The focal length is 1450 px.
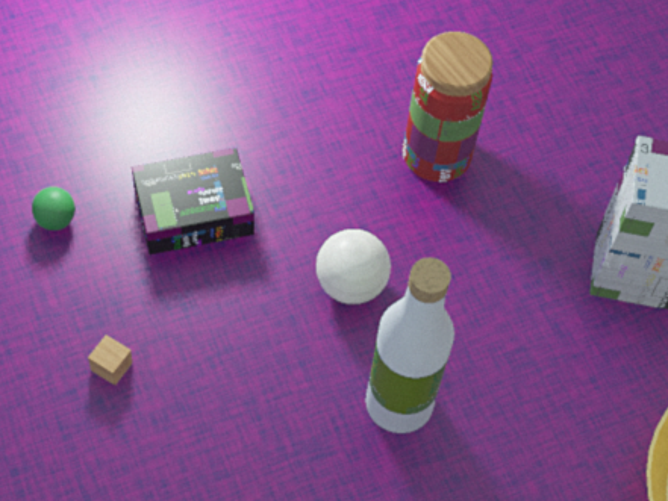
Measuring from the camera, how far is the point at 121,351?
49.56 inches

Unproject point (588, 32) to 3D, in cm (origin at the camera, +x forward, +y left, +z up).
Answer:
(150.0, -26.1, 22.3)

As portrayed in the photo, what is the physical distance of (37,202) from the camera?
131.9cm

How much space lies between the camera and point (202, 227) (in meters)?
1.320

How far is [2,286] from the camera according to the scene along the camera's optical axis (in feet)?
4.308

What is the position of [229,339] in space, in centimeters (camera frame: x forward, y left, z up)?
(130.0, 9.4, -8.0)

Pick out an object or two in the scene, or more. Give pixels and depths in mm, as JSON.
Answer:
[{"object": "ball", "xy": [53, 208], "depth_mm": 1315}, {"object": "block", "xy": [109, 359], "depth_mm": 1254}]

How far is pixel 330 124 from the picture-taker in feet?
4.670

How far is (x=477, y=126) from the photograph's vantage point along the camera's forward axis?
1.336 metres

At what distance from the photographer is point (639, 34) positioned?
1.503 m

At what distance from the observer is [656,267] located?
128.3cm
